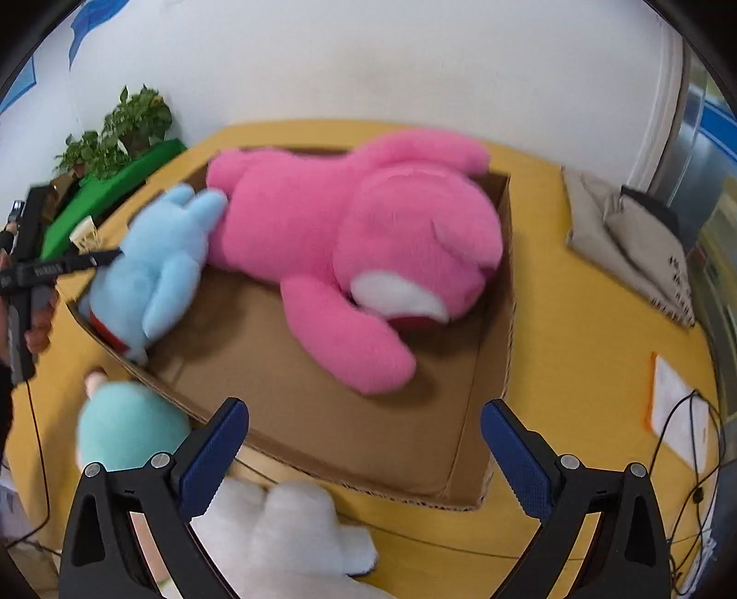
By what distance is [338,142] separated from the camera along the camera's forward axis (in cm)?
55.1

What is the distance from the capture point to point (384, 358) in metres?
0.188

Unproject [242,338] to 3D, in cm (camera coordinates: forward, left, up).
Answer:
(26.3, 12.1, -2.0)

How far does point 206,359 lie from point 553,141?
817 millimetres

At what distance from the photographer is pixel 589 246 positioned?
310 mm

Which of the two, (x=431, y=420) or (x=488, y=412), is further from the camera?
(x=431, y=420)

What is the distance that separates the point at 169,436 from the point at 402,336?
21.5 centimetres

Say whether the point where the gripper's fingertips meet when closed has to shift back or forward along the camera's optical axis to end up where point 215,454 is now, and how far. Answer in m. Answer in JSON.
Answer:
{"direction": "back", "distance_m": 0.053}

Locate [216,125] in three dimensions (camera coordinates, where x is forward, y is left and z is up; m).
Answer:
(0.789, 0.565, 0.733)

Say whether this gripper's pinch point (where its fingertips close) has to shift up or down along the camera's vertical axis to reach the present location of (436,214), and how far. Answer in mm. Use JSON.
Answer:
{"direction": "up", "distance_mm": 103}

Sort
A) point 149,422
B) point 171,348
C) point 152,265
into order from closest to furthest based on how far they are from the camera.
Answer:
point 149,422
point 152,265
point 171,348

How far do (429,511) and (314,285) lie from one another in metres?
0.201

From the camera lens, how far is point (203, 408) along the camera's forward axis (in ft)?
0.730

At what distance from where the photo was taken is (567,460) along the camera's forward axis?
6.3 cm

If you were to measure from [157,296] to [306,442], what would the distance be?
0.191 m

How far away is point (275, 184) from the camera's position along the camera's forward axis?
9.68 inches

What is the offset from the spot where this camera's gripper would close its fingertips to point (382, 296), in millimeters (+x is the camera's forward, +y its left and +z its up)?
(70, -12, 51)

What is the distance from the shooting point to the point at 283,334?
0.264 meters

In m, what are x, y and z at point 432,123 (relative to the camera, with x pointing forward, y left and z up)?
(0.594, -0.175, 0.503)

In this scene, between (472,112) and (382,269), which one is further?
(472,112)

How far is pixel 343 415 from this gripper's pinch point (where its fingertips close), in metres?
0.101

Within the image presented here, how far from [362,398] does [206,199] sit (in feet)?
0.830

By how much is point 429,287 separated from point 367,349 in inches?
2.31

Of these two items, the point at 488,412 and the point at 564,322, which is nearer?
the point at 488,412

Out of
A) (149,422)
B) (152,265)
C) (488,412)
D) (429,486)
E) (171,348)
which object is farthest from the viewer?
(171,348)

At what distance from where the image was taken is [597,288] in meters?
0.289

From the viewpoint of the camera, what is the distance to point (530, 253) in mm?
326
